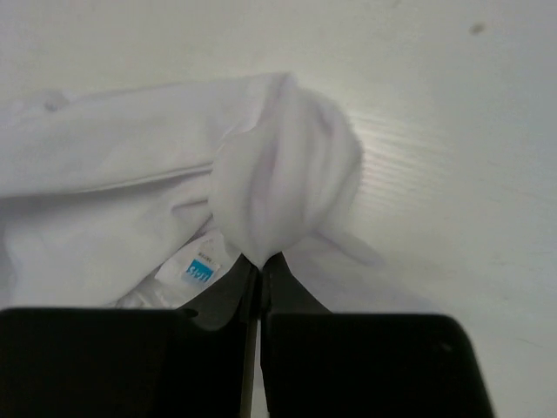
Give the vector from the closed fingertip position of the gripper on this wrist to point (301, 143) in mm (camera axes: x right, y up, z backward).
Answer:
(17, 51, -17)

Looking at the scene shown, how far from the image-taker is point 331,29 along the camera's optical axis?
22.2cm

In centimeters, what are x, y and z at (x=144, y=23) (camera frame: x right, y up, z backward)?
(-9.4, 13.3, -23.5)

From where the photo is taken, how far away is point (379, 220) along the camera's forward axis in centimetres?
22.7

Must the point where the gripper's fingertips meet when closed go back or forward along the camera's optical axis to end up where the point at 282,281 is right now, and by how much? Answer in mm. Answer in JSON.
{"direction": "back", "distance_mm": 50}

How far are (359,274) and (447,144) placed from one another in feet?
0.34

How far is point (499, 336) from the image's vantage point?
0.23 metres

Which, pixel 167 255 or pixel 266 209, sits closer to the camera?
pixel 266 209

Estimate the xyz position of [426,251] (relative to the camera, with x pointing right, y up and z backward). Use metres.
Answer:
(0.098, -0.025, -0.226)

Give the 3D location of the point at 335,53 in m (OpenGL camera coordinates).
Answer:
(0.037, 0.106, -0.223)

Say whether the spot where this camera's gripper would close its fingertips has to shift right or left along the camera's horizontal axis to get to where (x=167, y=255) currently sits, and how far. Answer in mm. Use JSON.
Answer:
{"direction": "left", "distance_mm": 61}

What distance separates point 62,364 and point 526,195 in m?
0.26

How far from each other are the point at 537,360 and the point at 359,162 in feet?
0.58

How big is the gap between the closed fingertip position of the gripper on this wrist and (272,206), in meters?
0.02

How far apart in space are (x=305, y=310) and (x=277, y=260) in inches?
1.67

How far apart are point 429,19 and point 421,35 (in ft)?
0.04

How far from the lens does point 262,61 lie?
22.8 centimetres

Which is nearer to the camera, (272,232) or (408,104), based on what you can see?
(272,232)

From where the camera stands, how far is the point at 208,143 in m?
0.19

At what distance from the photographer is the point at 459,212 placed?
22.2 cm

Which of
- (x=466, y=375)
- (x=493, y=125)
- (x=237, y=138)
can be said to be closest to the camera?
(x=466, y=375)

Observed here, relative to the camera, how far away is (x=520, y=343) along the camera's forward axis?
223mm

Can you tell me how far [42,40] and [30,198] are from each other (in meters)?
0.12

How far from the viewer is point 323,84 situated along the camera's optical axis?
22.5 cm

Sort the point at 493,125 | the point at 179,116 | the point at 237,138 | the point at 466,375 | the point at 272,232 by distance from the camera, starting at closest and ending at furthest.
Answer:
the point at 466,375
the point at 272,232
the point at 237,138
the point at 179,116
the point at 493,125

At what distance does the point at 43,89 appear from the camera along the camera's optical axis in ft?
0.80

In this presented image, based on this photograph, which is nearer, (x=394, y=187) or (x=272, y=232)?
(x=272, y=232)
